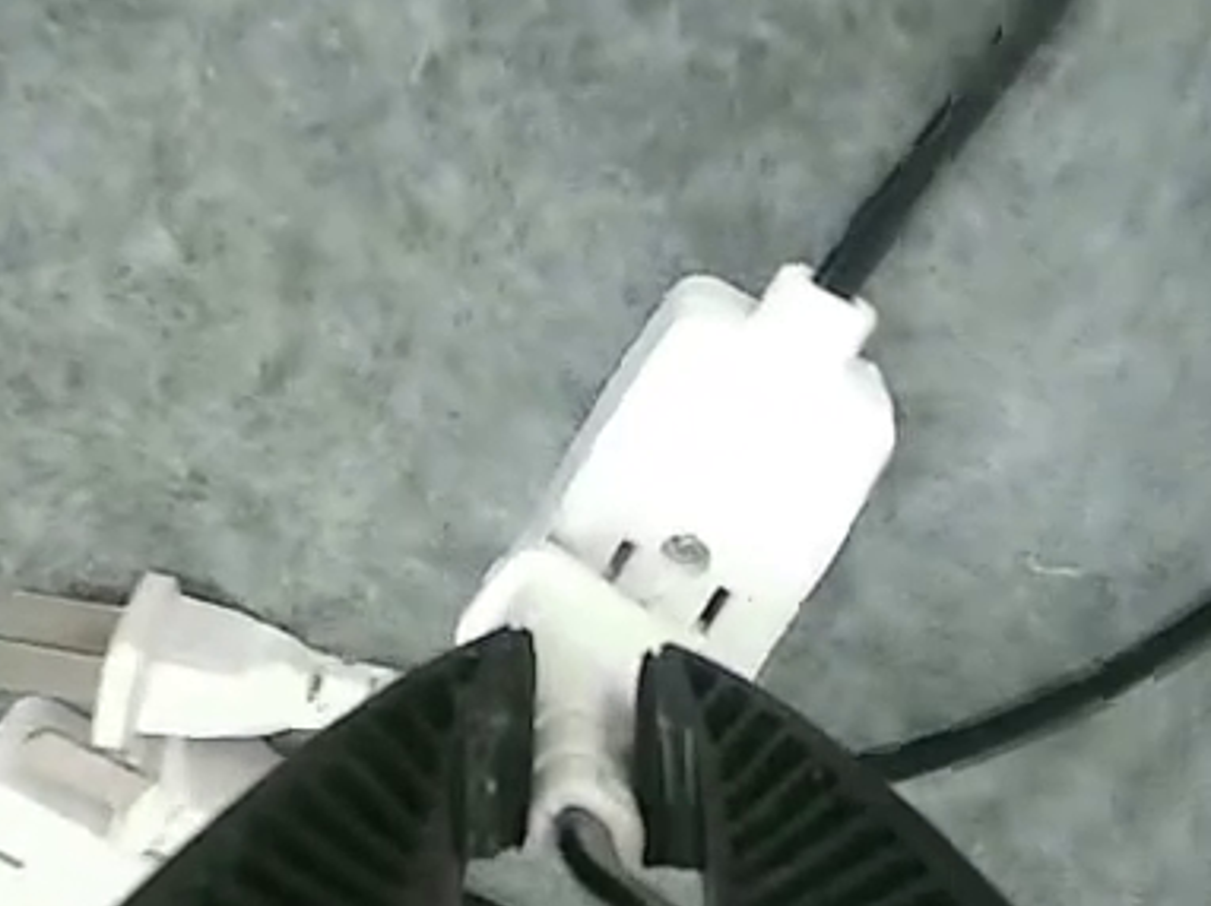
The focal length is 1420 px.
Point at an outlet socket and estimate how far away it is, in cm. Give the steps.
Location: (708, 467)
Edges: (644, 604), (822, 293)
Apparent size = sqrt((822 - 644)^2 + (604 - 293)^2) = 358 px
Actual size: about 3.6 cm
Depth = focal length * actual size / apparent size = 1420 * 3.6 / 358 = 14.3 cm
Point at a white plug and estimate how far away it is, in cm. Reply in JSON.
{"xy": [578, 641], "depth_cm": 13.9}
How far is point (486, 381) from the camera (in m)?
0.169
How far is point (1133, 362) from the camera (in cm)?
16.5
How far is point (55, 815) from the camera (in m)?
0.175
